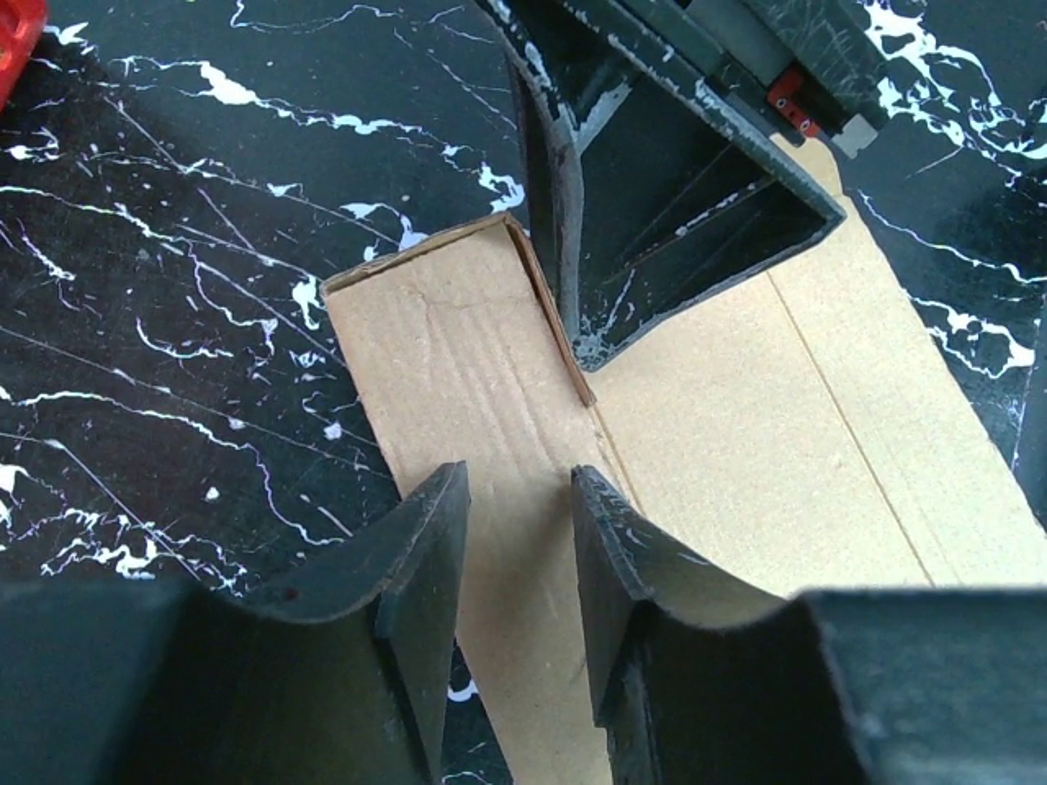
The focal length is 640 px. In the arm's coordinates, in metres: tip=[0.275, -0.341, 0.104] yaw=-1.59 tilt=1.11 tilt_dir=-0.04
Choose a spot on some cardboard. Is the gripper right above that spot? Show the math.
Cardboard: pixel (790, 426)
Where the gripper would land: (517, 482)
Gap right in the picture ≈ 0.110 m
Gap up in the picture ≈ 0.035 m
Picture right, in the arm's axes = (cos(yaw), sin(yaw)) = (cos(-1.59), sin(-1.59)) = (-0.019, -1.000)
Picture up, in the arm's axes = (-sin(yaw), cos(yaw)) = (1.000, -0.019)
Move = gap right × picture right + gap up × picture up = 0.110 × (-0.019, -1.000) + 0.035 × (1.000, -0.019) = (0.033, -0.111) m
Goal = tip + move = (0.275, -0.341) + (0.033, -0.111) = (0.308, -0.452) m
Distance to move = √(0.033² + (-0.111)²) = 0.116 m
Lined up (within 0.02 m)? 0.116 ≥ 0.02, so no
